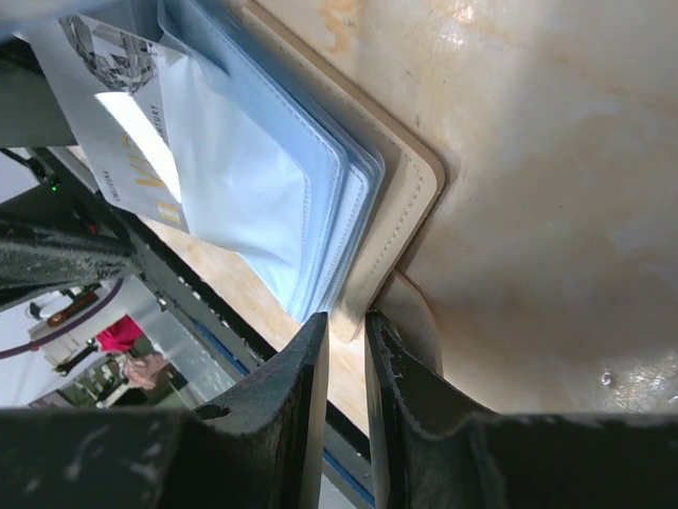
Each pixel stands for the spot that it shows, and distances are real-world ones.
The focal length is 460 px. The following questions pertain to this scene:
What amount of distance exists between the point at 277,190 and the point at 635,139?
0.08 meters

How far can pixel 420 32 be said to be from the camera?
7.4 cm

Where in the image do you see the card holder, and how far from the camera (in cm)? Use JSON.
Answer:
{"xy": [407, 180], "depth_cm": 9.5}

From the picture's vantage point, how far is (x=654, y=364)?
0.08m

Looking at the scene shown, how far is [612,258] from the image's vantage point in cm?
7.2

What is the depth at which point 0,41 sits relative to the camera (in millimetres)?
124

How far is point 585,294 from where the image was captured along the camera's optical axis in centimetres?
8.0

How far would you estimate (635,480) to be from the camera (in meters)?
0.03

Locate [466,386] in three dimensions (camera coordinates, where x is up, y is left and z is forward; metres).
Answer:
(-0.038, -0.037, 0.131)

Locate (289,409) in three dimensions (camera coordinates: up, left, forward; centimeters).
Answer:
(-2.5, 0.8, 7.4)

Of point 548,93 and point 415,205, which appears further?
point 415,205

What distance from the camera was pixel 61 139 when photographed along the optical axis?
15.1cm

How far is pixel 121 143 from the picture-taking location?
0.459ft

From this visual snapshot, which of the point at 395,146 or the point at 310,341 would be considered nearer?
the point at 395,146

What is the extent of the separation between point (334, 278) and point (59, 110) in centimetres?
9.7

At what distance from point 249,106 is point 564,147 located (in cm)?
6.7

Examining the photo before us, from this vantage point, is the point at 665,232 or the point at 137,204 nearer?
the point at 665,232

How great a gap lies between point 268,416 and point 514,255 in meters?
0.05
